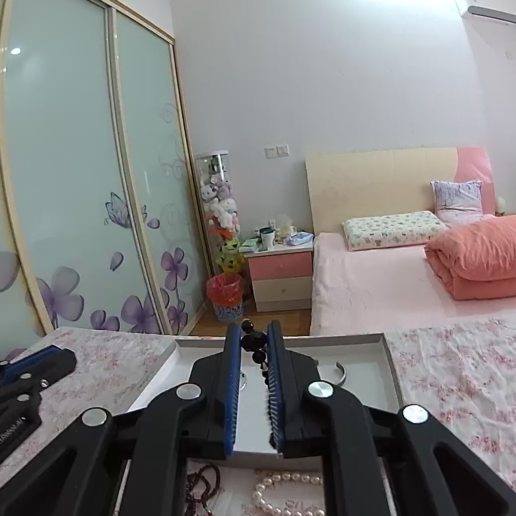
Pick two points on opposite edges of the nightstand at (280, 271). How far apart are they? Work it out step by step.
Actual span ≈ 46.9 cm
Edges: (278, 244), (283, 310)
Apparent span = sqrt((283 - 278)^2 + (310 - 244)^2) = 66 px
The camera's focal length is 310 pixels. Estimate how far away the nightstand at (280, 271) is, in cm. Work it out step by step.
Distance from the camera = focal length * actual span / apparent span = 310 * 46.9 / 66 = 220.3 cm
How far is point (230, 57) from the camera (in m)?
2.07
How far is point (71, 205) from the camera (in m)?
1.18
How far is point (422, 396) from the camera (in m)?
0.30
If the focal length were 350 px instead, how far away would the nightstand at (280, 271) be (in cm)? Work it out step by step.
Distance from the camera = focal length * actual span / apparent span = 350 * 46.9 / 66 = 248.7 cm
